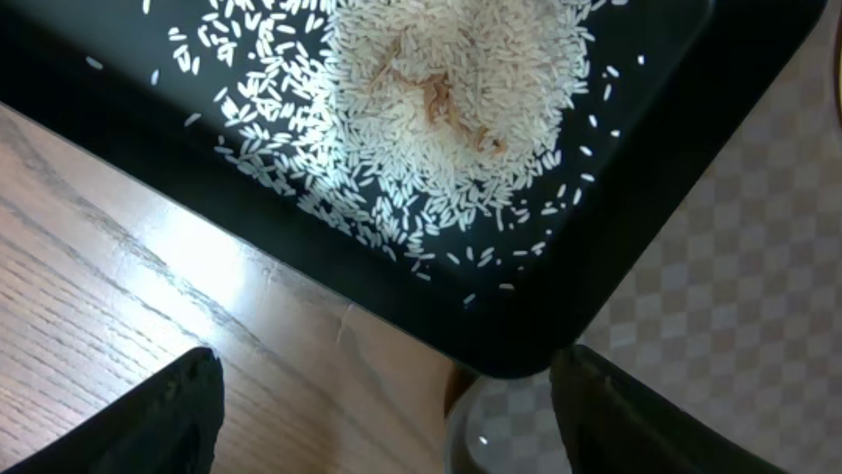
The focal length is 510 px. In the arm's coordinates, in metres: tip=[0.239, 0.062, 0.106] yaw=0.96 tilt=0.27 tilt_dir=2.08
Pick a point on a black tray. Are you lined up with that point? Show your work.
Black tray: at (14, 47)
Where the gripper would land: (348, 218)
Offset right in the image ≈ -0.118 m
Offset up in the image ≈ 0.065 m
Image right, in the arm's axes = (cos(yaw), sin(yaw)) = (cos(0.96), sin(0.96)) = (0.574, 0.819)
Image up, in the arm's axes = (-sin(yaw), cos(yaw)) = (-0.819, 0.574)
Move = offset right × image right + offset up × image up = -0.118 × (0.574, 0.819) + 0.065 × (-0.819, 0.574) = (-0.121, -0.059) m
Goal = tip + move = (0.239, 0.062) + (-0.121, -0.059) = (0.118, 0.003) m
Distance to move = √((-0.121)² + (-0.059)²) = 0.135 m
Lined up (within 0.02 m)? 0.135 ≥ 0.02, so no
